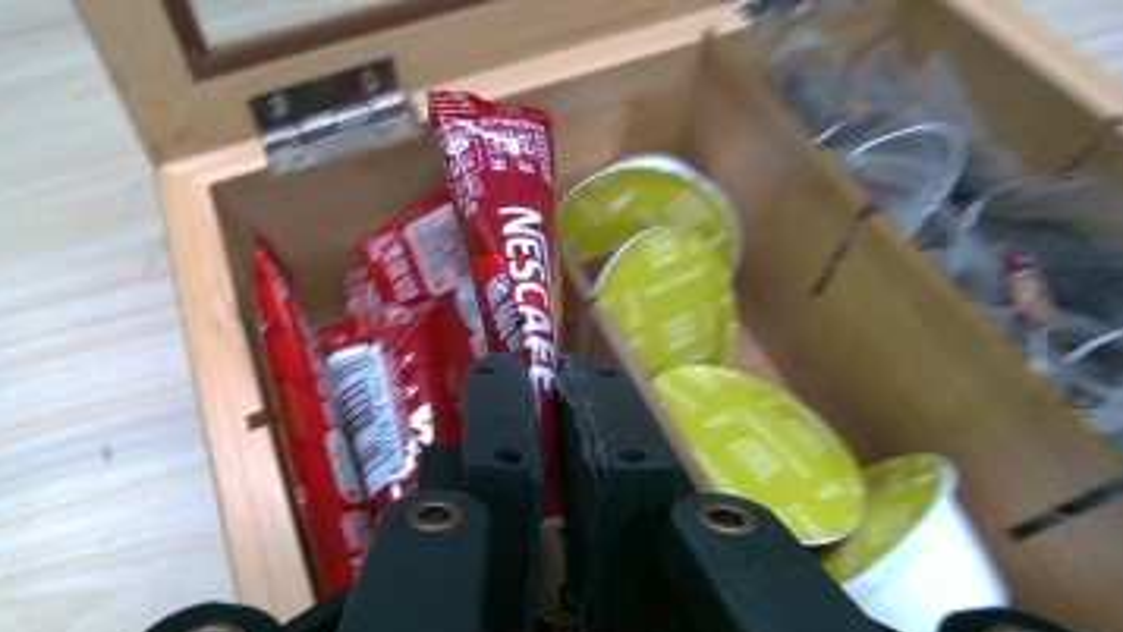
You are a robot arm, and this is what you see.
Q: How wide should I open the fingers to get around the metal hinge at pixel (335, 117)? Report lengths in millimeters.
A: 20 millimeters
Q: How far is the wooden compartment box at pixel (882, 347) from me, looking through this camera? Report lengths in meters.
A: 0.160 meters
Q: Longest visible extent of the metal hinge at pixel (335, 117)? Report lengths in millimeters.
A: 38 millimeters
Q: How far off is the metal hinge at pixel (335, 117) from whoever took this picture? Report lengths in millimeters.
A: 174 millimeters
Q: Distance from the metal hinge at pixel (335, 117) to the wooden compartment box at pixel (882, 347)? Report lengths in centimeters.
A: 14.5 centimeters
